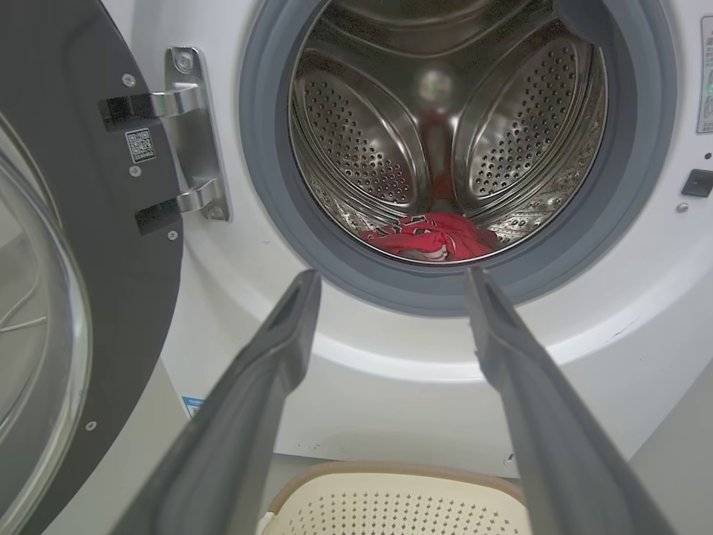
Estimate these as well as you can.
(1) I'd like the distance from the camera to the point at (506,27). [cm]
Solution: It's 53.4 centimetres away.
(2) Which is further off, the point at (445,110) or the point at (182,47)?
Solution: I think the point at (445,110).
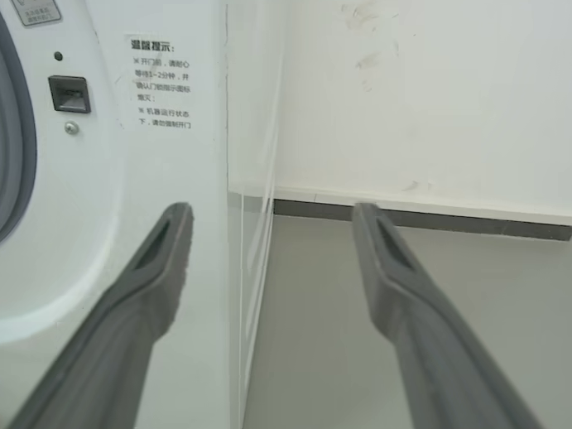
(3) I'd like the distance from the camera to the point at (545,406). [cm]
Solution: It's 60.6 centimetres away.
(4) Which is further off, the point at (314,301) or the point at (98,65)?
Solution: I think the point at (314,301).
